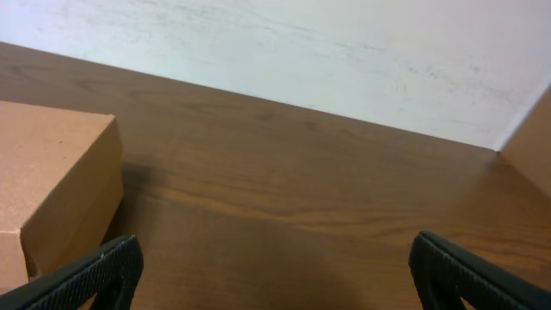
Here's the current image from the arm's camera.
How far are the tips of the gripper jaws from the pale cardboard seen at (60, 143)? No need to be exact. Answer in a sentence.

The pale cardboard is 189 millimeters away.

